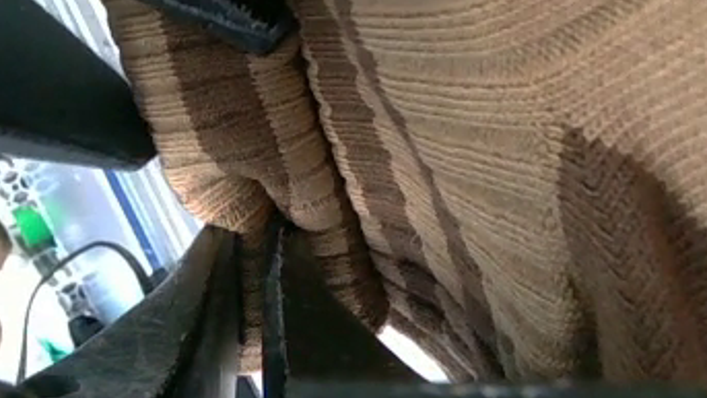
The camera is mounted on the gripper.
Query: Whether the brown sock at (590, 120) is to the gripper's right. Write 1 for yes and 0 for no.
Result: 1
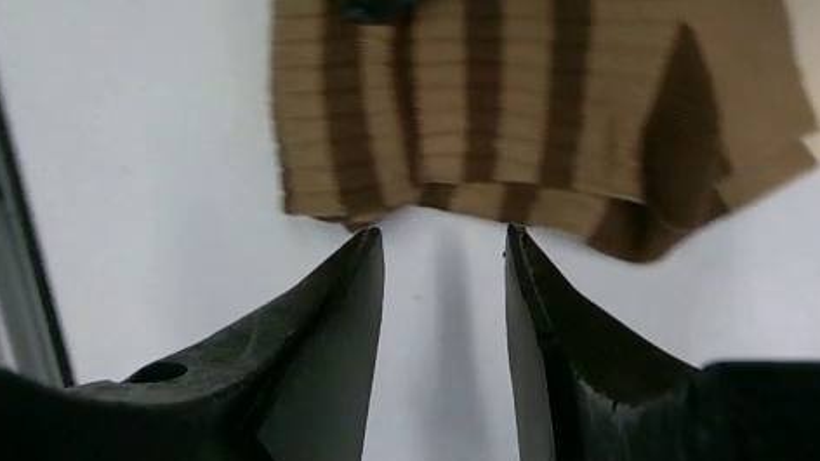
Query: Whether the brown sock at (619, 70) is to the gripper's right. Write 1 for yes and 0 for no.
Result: 1
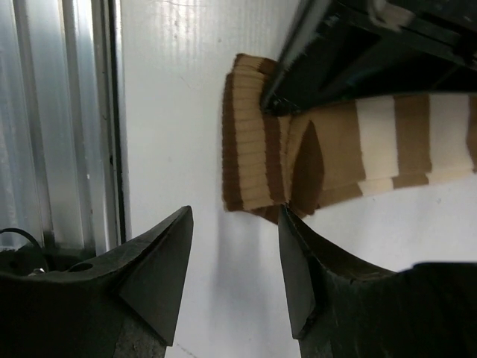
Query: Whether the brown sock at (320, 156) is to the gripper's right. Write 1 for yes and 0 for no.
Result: 1
